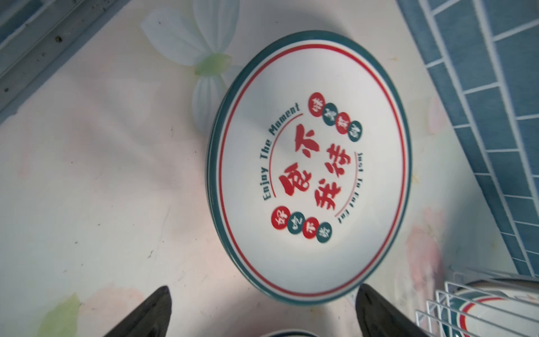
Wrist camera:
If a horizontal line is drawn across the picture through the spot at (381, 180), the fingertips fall below it.
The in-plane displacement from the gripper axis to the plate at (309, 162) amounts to 4 cm to the right and 3 cm up.
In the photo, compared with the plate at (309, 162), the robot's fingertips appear lower.
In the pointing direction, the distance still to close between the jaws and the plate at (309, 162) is 10 cm.
